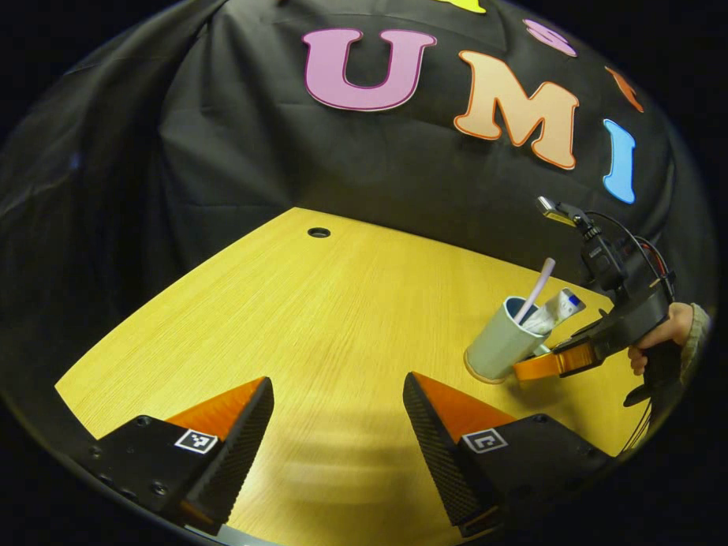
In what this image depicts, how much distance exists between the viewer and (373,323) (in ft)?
1.190

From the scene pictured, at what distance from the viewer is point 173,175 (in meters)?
0.525

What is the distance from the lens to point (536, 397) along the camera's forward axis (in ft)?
0.902

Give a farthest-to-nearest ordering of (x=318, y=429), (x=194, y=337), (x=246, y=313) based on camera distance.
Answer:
(x=246, y=313)
(x=194, y=337)
(x=318, y=429)

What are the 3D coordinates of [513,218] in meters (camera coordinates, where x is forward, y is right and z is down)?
(0.550, 0.382, -0.158)

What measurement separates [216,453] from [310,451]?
0.185 metres

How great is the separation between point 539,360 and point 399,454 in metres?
0.203

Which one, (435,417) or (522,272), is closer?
(435,417)

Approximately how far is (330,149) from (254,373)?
562mm

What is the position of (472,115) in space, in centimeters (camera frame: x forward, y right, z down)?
(42.7, 25.4, -40.1)

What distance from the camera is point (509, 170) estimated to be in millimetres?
484

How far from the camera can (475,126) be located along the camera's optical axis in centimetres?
44.2

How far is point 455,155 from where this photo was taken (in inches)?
19.59

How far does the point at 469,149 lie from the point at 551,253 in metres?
0.392

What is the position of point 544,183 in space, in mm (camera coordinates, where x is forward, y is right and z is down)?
(473, 456, -252)

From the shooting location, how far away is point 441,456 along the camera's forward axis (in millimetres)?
73

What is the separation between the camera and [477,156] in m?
0.486

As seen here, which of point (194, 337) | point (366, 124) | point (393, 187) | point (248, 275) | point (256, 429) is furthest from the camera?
point (393, 187)

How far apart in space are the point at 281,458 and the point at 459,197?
643 millimetres

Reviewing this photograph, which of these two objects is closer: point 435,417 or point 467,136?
point 435,417

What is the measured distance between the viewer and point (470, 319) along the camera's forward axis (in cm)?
40.5

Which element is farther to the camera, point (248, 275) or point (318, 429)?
point (248, 275)
